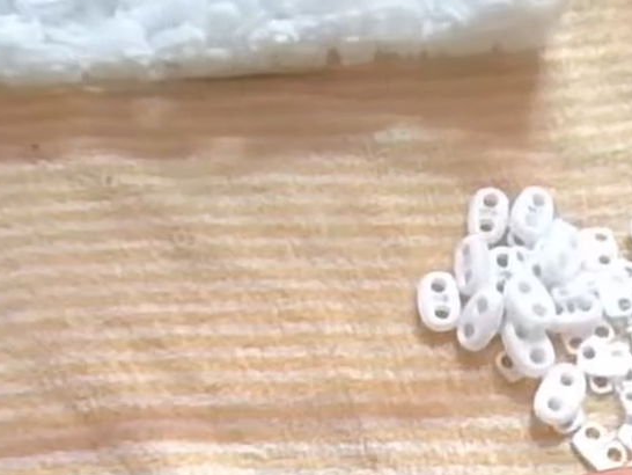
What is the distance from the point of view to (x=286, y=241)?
1.147 ft

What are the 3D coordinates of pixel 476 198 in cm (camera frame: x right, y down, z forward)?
(6.0, -1.5, 34.2)

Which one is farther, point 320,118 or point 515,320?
point 320,118

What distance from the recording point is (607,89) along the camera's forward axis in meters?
0.362

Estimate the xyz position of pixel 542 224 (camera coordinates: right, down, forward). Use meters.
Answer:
(0.083, -0.005, 0.331)

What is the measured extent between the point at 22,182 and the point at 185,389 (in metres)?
0.107

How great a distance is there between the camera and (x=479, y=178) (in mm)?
347

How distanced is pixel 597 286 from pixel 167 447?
162mm

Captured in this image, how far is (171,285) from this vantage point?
348 millimetres

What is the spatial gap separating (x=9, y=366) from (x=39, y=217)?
0.059 m

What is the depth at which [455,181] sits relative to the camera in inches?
13.76

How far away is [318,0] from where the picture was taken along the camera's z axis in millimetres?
345

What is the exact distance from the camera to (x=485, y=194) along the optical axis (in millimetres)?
342

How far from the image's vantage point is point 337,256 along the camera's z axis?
34.6cm

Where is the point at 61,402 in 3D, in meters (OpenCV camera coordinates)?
(-0.088, 0.058, 0.333)

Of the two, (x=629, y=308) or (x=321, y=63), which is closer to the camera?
(x=629, y=308)

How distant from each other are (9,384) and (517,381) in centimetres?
17.9

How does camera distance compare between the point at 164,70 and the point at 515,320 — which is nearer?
the point at 515,320

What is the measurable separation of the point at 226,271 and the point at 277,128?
6.1 cm

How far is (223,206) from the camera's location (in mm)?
359

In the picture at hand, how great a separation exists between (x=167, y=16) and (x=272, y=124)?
5.5 cm
